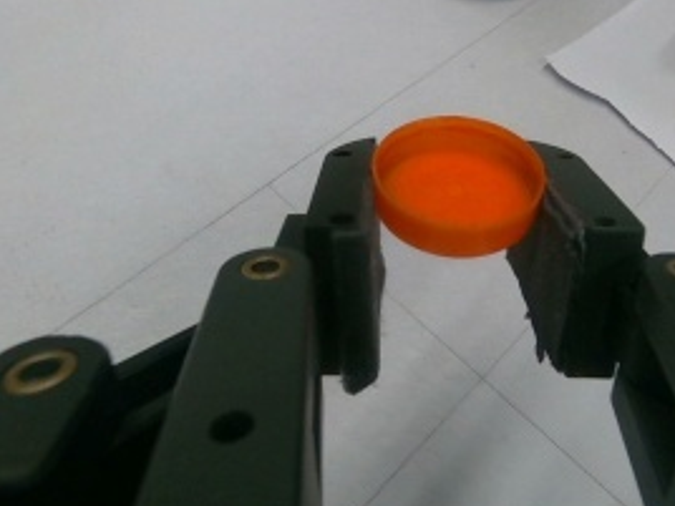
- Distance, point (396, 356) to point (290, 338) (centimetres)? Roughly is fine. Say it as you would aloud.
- nine centimetres
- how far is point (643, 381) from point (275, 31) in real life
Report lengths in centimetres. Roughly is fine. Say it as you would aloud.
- twenty centimetres
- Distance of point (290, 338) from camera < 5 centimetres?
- nope
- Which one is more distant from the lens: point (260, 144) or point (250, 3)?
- point (250, 3)
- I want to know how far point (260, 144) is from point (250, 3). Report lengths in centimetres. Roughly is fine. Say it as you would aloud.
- eight centimetres
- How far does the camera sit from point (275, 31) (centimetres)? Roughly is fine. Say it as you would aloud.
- twenty-three centimetres
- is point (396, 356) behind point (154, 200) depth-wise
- nope
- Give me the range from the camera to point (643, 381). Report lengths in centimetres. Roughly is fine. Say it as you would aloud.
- seven centimetres
